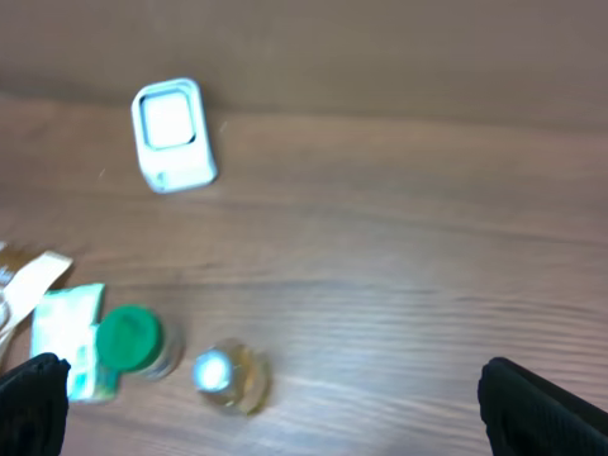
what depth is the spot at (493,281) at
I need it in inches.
about 19.2 in
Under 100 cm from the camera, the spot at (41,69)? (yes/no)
yes
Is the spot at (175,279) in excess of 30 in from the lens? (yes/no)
no
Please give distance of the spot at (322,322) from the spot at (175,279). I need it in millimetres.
about 193 mm
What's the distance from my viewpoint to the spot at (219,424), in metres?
about 0.439 m
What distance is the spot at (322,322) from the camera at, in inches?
about 18.9 in
